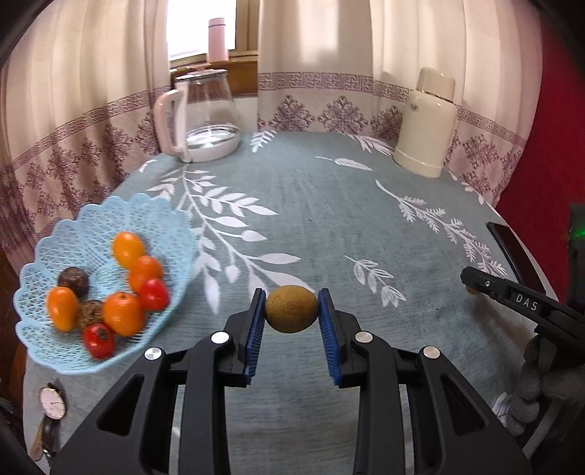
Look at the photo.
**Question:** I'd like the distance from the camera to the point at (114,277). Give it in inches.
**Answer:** 7.3 inches

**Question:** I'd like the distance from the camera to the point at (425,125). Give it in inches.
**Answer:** 14.1 inches

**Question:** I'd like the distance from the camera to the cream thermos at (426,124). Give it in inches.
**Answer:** 14.0 inches

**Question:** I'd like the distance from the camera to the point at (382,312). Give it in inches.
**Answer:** 7.2 inches

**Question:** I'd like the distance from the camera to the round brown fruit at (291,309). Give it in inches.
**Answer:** 4.2 inches

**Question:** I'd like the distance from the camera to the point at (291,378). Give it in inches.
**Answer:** 5.4 inches

